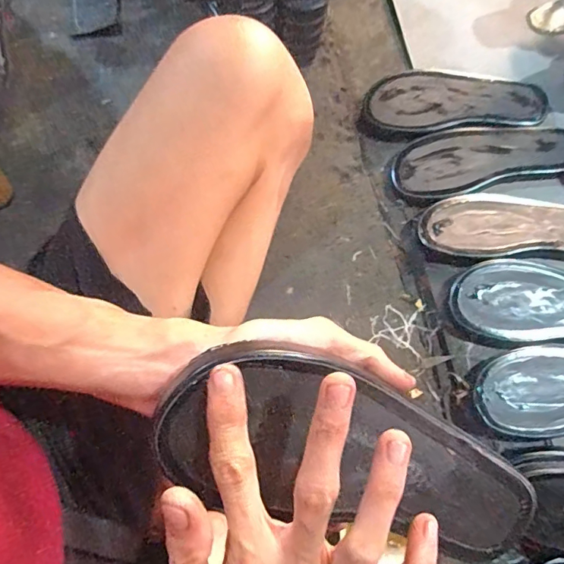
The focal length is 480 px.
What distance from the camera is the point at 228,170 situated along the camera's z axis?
1.149 ft

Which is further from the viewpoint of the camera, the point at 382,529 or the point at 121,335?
the point at 121,335

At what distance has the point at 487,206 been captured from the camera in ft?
2.03

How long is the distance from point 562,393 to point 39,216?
70.0 cm

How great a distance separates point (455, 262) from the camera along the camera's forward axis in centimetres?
60.1

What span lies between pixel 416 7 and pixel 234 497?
76.3cm

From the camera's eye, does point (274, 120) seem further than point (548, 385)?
No

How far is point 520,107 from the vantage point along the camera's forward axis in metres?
0.66

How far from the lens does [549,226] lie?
0.59 metres

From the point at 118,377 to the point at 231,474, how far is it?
0.10 meters

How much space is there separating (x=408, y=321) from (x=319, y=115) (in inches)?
12.85

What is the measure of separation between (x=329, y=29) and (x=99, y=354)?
0.65m

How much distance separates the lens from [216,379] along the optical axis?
243 mm

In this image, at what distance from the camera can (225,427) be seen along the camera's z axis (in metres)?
0.24

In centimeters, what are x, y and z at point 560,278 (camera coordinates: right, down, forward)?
(34.0, -0.5, 55.9)

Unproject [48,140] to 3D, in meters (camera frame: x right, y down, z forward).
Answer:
(-0.333, -0.204, 0.711)

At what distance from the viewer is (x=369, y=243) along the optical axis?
639 millimetres

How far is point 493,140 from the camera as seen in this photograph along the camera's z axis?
0.65 metres

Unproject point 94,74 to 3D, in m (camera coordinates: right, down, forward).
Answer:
(-0.280, -0.312, 0.738)

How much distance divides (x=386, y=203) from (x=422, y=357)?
0.22m

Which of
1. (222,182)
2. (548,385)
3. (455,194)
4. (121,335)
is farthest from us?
(455,194)

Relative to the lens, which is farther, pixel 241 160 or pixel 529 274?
pixel 529 274

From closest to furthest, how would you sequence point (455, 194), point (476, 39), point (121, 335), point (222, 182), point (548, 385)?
point (121, 335), point (222, 182), point (548, 385), point (455, 194), point (476, 39)
